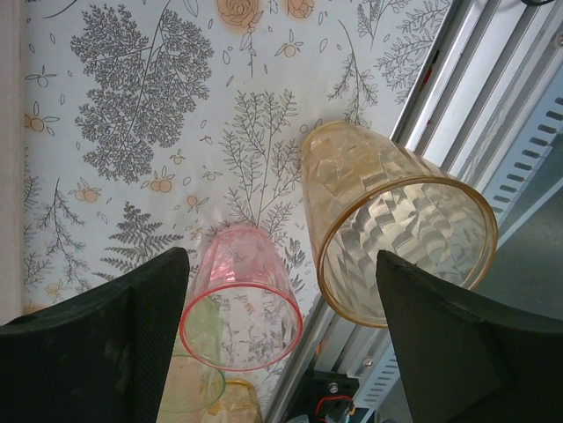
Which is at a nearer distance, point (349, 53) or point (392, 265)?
point (392, 265)

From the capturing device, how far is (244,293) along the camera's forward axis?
326 mm

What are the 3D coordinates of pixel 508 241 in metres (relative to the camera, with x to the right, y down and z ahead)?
(0.227, 0.028, 0.337)

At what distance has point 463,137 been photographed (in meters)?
0.28

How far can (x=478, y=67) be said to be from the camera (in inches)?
9.99

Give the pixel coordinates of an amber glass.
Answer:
[396, 229]

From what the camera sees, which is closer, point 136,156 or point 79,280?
point 136,156

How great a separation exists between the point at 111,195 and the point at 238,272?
0.424ft

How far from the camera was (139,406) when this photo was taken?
0.10 metres

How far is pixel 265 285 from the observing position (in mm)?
218

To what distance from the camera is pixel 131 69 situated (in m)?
0.23

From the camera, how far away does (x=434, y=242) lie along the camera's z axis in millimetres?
190

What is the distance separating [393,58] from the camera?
24.5cm

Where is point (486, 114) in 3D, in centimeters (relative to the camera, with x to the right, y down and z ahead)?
(16.6, -7.8, 27.2)

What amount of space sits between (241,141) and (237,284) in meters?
0.11

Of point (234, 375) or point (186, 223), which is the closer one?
point (186, 223)

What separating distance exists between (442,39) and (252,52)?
0.14m

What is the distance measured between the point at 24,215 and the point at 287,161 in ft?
0.71
